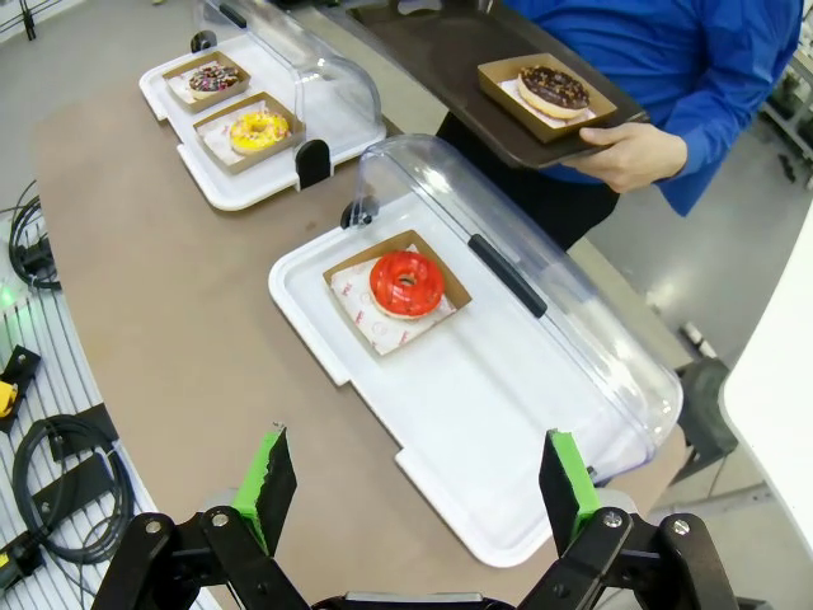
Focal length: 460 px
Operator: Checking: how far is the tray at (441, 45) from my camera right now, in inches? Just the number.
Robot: 20.5
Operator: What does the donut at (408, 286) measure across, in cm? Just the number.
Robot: 9.1
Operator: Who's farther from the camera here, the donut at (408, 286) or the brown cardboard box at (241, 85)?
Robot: brown cardboard box
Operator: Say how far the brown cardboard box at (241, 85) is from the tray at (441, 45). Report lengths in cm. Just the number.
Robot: 39.2
